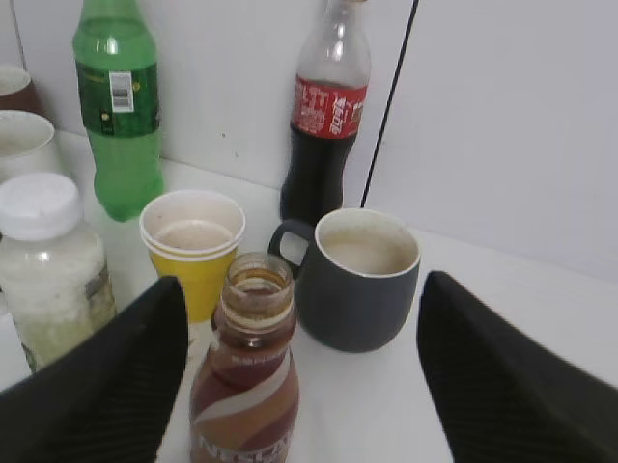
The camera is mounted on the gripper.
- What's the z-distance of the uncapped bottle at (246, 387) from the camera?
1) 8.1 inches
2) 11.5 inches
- 1
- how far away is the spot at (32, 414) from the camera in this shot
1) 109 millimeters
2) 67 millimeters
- 2
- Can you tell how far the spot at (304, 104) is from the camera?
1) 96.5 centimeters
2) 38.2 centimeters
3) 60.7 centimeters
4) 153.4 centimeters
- 2
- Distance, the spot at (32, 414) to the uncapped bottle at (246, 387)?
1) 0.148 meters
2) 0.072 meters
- 1
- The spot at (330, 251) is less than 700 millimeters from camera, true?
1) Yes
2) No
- 1
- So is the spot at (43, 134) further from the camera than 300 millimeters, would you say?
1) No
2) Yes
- 2
